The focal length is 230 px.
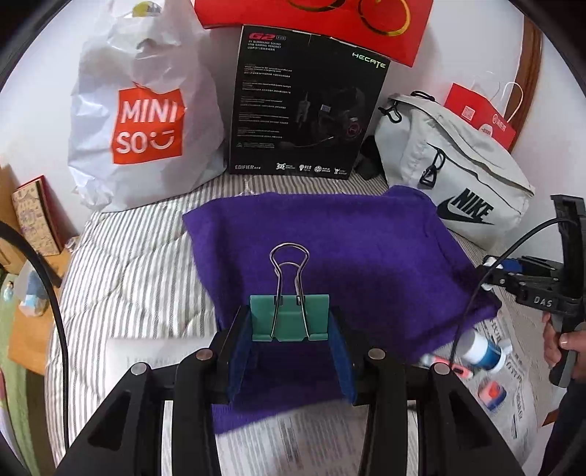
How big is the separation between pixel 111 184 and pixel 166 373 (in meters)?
0.259

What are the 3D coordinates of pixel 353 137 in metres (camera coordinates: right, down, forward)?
(0.101, -0.186, 0.314)

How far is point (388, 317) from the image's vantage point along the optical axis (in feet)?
0.698

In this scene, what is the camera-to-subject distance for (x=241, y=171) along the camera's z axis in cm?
33.2

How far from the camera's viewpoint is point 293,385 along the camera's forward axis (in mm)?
160

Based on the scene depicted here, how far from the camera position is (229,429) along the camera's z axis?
0.128 meters

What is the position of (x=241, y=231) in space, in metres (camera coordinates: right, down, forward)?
(-0.052, -0.025, 0.240)

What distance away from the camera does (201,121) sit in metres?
0.209

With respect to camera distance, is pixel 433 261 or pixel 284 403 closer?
pixel 284 403

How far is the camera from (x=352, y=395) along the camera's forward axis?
63 millimetres

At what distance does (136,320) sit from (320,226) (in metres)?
0.234

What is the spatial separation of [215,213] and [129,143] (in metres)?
0.129

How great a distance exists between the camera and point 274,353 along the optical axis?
17.4 centimetres

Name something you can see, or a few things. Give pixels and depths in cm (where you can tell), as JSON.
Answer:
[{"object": "green binder clip", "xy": [289, 317], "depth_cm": 11.1}, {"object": "newspaper", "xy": [512, 370]}, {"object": "purple towel", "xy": [330, 256], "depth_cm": 25.2}, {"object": "bed", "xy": [120, 263], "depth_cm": 20.3}]

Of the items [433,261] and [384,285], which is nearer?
[384,285]

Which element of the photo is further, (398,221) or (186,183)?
(398,221)

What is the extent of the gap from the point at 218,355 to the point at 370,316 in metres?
0.173

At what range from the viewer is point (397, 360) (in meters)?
0.070
